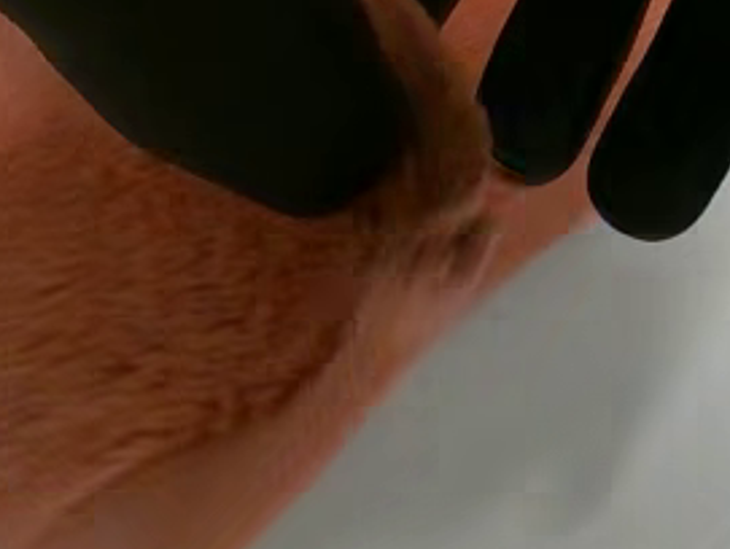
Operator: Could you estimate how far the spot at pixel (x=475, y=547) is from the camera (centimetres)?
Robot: approximately 19.0 cm
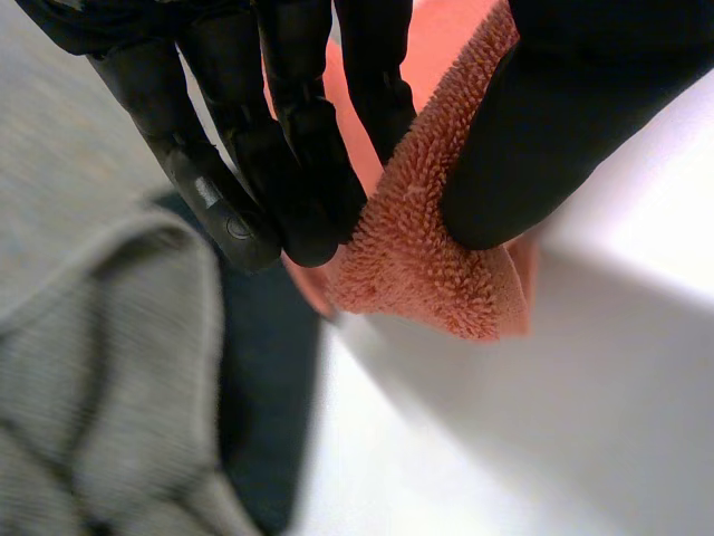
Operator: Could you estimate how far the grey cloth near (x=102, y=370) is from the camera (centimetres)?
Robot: approximately 22.4 cm
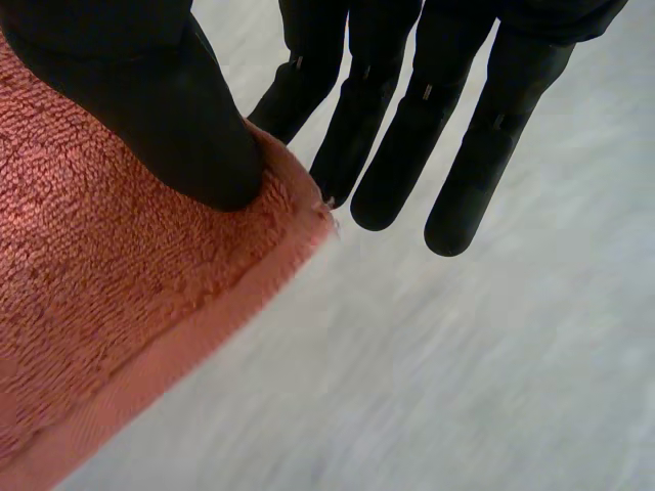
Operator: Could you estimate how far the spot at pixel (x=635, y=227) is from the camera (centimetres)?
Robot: approximately 53.4 cm
